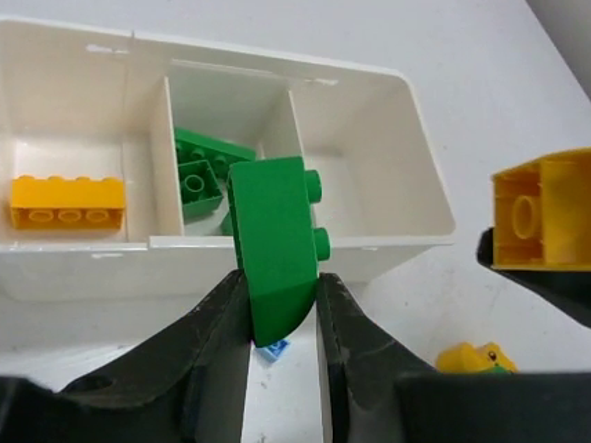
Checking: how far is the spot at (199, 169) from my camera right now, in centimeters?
38.1 cm.
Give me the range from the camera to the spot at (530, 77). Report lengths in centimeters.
64.6 cm.
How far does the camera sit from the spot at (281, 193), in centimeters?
14.4 cm.
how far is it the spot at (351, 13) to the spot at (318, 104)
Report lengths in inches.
8.3 in.
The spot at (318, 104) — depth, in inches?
16.0 in.
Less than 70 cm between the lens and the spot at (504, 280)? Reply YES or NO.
YES.
